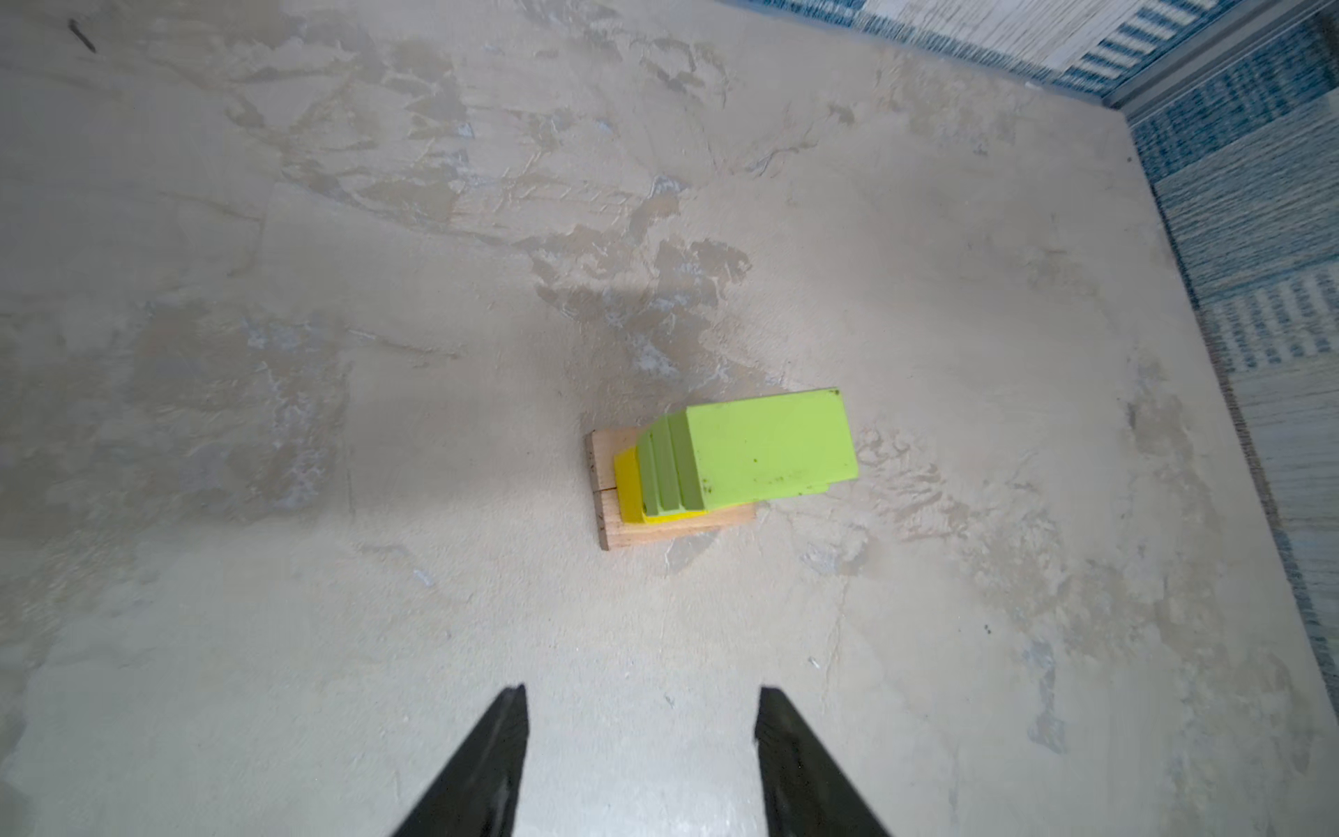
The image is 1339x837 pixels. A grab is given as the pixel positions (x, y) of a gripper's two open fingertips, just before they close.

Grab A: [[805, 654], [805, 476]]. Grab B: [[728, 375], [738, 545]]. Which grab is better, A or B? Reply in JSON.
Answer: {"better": "B", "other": "finger_hits_object"}

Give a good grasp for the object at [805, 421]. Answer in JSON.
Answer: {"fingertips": [[706, 389], [732, 538]]}

